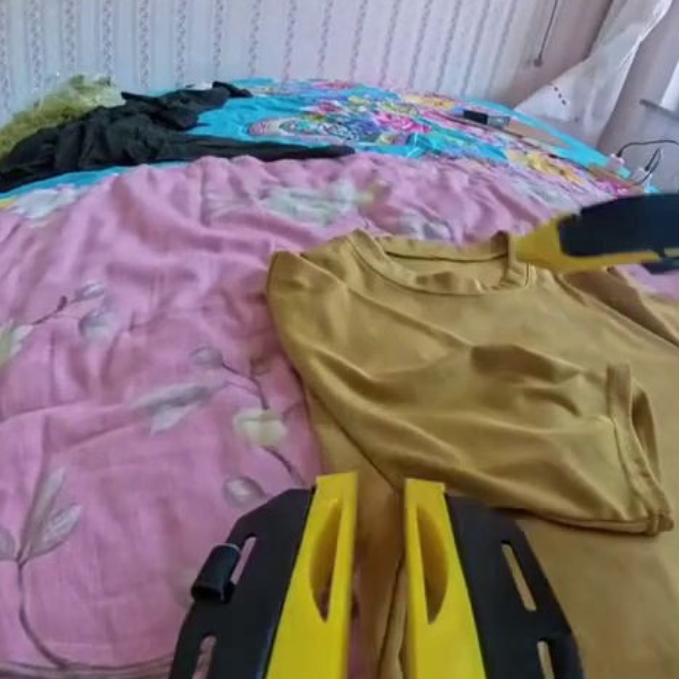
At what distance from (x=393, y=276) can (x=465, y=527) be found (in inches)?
12.64

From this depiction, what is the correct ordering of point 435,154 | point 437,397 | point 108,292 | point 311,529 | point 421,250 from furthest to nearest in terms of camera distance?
1. point 435,154
2. point 421,250
3. point 108,292
4. point 437,397
5. point 311,529

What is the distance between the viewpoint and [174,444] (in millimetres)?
224

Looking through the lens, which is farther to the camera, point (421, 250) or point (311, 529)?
point (421, 250)

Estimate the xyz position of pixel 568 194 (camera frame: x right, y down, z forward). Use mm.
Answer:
(458, -333, 779)

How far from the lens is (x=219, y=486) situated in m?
0.204

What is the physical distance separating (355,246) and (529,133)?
1.405 meters

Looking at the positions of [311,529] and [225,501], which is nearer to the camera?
[311,529]

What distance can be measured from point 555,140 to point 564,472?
5.496 ft

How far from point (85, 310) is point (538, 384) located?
366 mm

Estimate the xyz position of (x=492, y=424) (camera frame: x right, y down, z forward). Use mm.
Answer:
(95, 49, 239)

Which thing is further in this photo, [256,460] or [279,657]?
[256,460]

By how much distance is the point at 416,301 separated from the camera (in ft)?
1.200

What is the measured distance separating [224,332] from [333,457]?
141 millimetres

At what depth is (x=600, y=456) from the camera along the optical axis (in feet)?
0.748

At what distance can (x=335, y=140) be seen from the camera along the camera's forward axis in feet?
2.766

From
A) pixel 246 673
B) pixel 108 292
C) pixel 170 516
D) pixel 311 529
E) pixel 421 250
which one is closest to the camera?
pixel 246 673

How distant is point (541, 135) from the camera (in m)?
1.457

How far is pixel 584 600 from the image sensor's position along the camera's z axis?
6.36 inches

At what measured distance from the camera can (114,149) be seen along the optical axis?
0.717 meters

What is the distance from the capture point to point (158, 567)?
0.167 meters

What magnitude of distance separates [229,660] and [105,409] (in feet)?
0.763

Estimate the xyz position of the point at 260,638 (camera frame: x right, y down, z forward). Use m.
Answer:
(-0.016, 0.053, 0.061)
